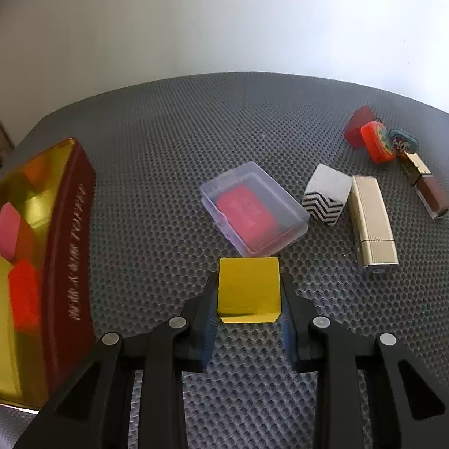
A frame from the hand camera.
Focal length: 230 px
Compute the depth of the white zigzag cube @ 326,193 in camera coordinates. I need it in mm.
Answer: 147 mm
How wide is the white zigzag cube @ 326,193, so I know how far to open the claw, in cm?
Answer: 3.0 cm
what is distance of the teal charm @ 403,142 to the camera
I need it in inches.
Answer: 7.8 in
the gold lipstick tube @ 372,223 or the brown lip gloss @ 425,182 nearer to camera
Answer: The gold lipstick tube
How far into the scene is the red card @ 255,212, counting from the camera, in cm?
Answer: 14.9 cm
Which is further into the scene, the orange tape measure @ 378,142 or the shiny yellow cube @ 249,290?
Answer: The orange tape measure
